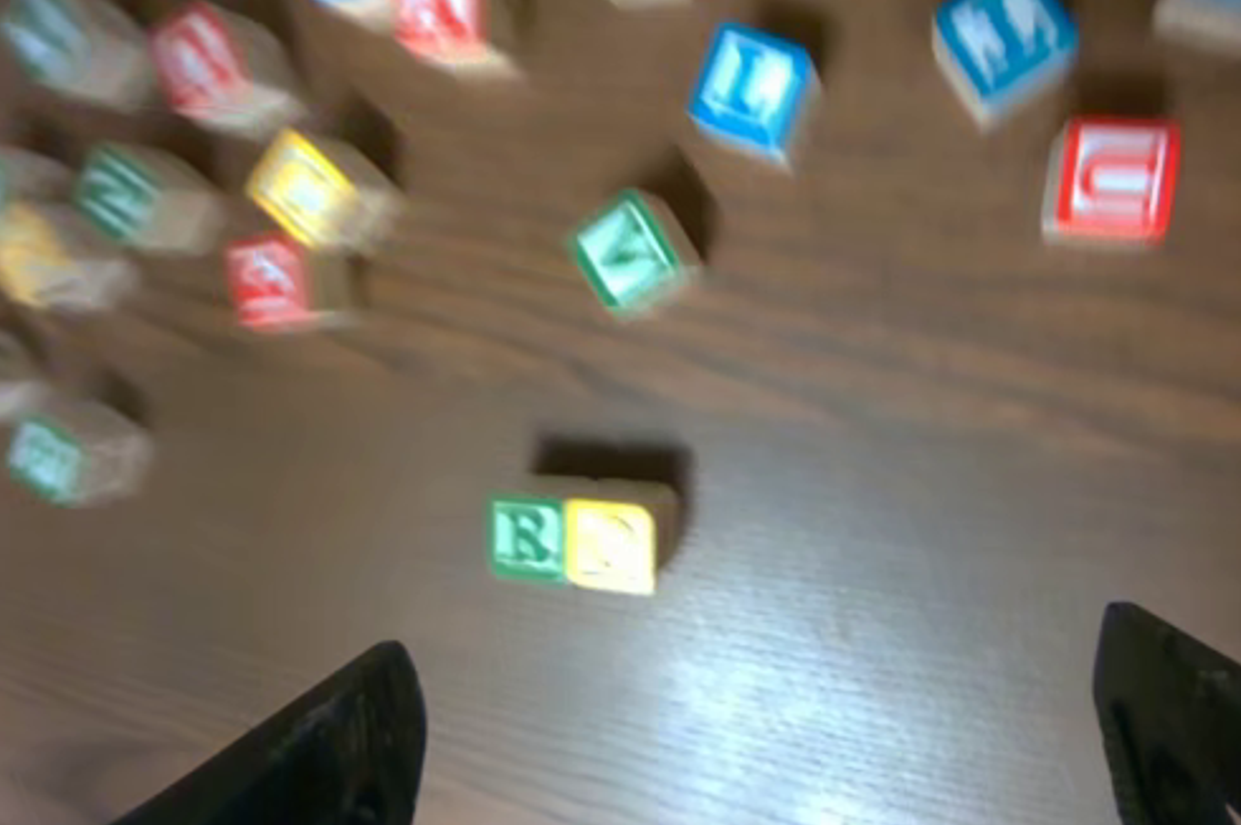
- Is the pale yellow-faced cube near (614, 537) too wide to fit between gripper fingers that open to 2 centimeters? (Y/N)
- Y.
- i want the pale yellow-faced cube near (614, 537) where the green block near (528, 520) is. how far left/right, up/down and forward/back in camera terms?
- 3.1 centimeters to the left, 0.5 centimeters up, 0.7 centimeters forward.
